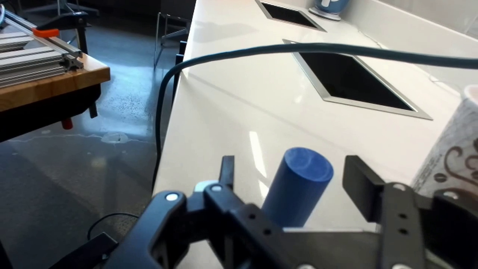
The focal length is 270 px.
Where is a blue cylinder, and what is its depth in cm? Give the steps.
Pixel: (299, 186)
Opposite edges: (275, 175), (318, 201)
Size in pixels = sqrt((318 - 275)^2 + (201 - 175)^2) = 50 px
Real size ≈ 2.6 cm
Distance = focal length * real size / size in pixels = 270 * 2.6 / 50 = 14.0 cm
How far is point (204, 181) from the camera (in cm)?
20.6
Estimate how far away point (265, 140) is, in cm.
26.7
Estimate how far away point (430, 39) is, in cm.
66.9
